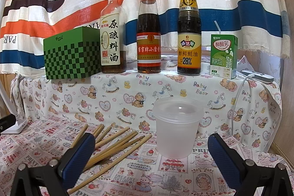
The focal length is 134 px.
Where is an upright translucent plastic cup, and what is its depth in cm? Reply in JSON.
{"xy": [178, 128], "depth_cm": 20.8}
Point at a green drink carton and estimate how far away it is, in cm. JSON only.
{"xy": [223, 56], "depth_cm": 27.6}
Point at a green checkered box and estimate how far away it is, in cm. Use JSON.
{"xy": [72, 55], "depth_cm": 28.4}
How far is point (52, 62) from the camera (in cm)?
30.0
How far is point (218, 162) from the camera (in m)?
0.080
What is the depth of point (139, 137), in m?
0.308
